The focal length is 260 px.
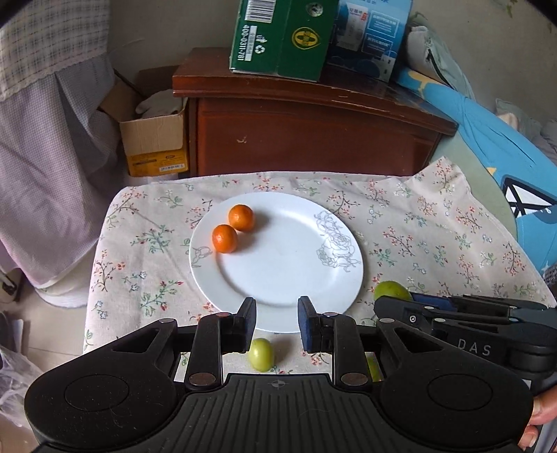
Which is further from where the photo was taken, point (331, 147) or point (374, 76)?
point (374, 76)

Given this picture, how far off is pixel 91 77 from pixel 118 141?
150 mm

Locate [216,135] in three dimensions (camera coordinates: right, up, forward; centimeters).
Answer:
(-8.9, 14.8, 33.7)

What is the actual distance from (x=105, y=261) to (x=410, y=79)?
27.70 inches

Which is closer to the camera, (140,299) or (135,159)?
(140,299)

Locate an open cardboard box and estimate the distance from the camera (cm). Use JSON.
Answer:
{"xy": [153, 139], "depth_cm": 42.5}

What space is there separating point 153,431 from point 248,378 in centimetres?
2.9

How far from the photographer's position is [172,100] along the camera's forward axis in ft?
1.70

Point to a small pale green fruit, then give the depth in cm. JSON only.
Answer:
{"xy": [261, 353], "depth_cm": 21.2}

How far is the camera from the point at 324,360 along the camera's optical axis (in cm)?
23.6

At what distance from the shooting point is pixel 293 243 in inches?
12.96

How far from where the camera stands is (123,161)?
18.33 inches

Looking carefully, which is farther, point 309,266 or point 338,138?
point 338,138

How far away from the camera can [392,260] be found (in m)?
0.34

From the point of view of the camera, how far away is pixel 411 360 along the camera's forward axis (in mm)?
63

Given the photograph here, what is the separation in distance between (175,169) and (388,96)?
438mm

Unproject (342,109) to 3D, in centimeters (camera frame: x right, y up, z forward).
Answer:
(9.3, 19.4, 34.3)

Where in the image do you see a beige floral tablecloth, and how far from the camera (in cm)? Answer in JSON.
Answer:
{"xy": [434, 223], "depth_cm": 42.0}

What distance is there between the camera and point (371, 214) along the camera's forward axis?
39.7 cm

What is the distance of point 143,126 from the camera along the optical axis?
403 millimetres

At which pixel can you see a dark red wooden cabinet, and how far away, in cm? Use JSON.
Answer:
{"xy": [306, 132], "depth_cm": 36.7}

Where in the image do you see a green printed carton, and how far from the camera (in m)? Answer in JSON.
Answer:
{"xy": [282, 35], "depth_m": 0.240}
